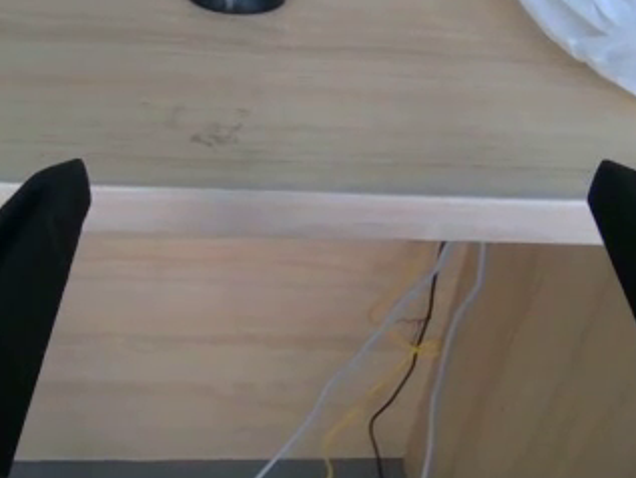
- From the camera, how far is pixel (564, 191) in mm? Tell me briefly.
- Relative to the camera, pixel (564, 191) sits at a depth of 210 millimeters.
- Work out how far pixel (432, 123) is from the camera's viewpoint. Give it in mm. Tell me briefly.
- From the lens, pixel (432, 123) is about 233 millimeters away.
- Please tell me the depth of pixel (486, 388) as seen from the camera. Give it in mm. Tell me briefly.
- Seen from the camera, pixel (486, 388) lies at a depth of 729 millimeters.
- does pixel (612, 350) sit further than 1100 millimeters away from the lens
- No.
